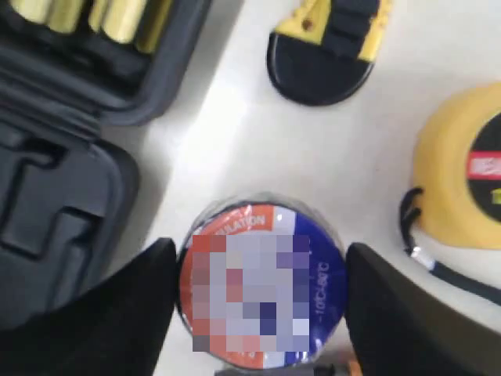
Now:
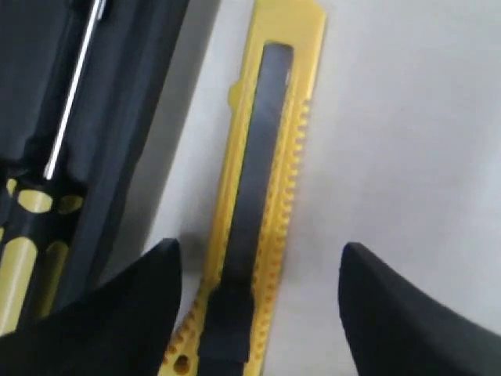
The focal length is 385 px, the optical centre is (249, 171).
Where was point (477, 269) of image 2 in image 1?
out of view
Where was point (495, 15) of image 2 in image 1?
out of view
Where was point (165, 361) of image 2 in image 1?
on the gripper
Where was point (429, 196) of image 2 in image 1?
out of view
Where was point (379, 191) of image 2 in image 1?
out of view
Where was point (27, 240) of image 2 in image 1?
out of view
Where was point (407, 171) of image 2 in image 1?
out of view
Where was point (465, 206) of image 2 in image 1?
out of view
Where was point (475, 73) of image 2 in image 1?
out of view
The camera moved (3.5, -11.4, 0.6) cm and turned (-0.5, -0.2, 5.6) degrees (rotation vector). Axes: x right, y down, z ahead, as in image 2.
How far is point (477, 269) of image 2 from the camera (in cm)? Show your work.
Match in image 1: out of view, so can't triangulate
Estimated depth ≈ 13.3 cm
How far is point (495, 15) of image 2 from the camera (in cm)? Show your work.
Match in image 1: out of view, so can't triangulate
Estimated depth ≈ 12.8 cm
